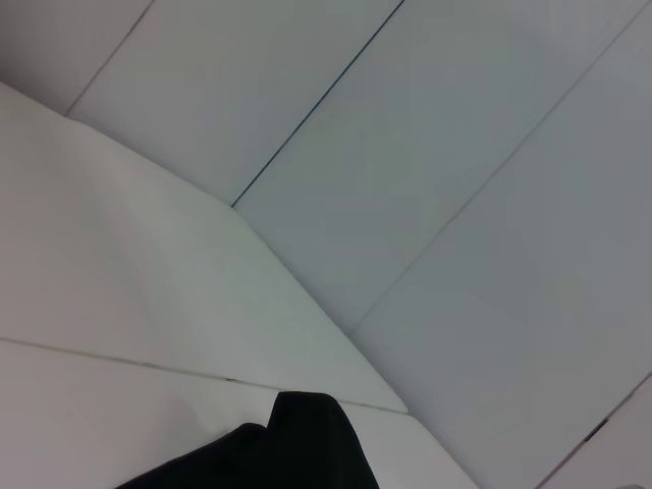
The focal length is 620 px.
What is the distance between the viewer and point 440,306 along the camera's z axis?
3.248 feet

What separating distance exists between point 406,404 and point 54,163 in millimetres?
618

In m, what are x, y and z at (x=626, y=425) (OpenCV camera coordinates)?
(0.404, 0.233, 0.825)

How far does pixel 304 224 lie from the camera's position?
45.32 inches

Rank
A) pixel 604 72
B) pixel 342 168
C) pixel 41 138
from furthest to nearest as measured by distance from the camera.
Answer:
pixel 342 168 → pixel 604 72 → pixel 41 138

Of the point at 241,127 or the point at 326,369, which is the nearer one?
the point at 326,369

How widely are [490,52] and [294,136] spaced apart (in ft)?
1.26

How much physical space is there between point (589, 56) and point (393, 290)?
0.47 meters

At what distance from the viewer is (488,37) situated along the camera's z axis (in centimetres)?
104.4

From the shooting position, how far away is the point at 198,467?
425 millimetres

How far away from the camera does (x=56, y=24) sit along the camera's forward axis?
34.59 inches

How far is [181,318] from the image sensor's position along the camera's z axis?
62.5 cm

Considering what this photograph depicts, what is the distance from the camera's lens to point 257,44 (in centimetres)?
105.7

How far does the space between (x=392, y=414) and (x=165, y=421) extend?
491mm

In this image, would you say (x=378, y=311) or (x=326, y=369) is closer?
(x=326, y=369)

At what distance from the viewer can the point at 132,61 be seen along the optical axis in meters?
0.96

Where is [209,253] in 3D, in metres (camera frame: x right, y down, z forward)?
(-0.153, 0.007, 0.869)

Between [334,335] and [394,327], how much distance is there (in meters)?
0.10

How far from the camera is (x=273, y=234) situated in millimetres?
1178

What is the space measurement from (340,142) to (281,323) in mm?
435

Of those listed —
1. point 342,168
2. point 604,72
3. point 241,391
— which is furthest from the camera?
point 342,168

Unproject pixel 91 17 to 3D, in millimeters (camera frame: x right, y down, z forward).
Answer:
(-327, -331, 899)

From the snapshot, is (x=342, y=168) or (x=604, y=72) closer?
(x=604, y=72)
